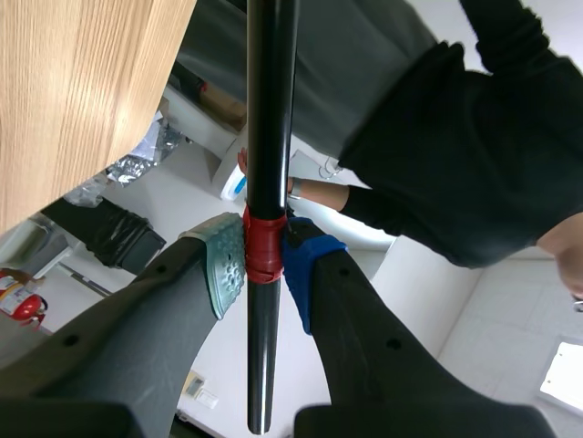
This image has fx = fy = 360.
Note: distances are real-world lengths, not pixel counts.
The distance from pixel (517, 400) to pixel (197, 418) is 1.78 m.
The distance from pixel (488, 358) to pixel (66, 16) is 2.39 m.
The distance from pixel (436, 320) to pixel (152, 164) is 2.13 m.
Pixel (66, 16) is at a depth of 0.22 m.
In this image, the depth of pixel (152, 164) is roughly 1.88 m.
